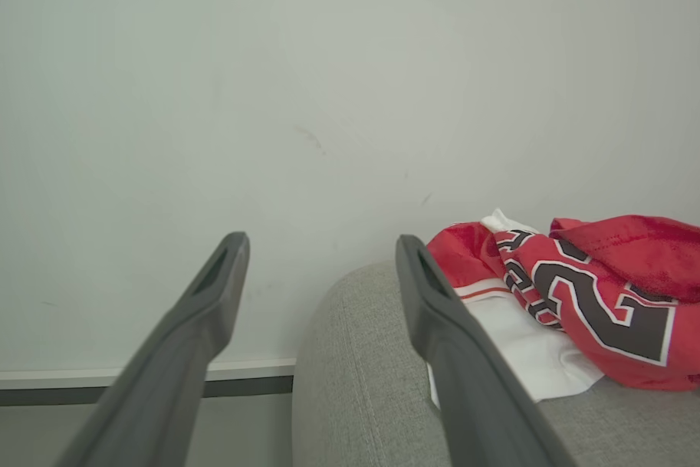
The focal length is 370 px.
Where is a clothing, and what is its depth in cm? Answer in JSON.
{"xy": [677, 310], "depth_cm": 19.6}
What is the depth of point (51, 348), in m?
0.537
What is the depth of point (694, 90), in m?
0.474
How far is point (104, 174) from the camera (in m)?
0.436
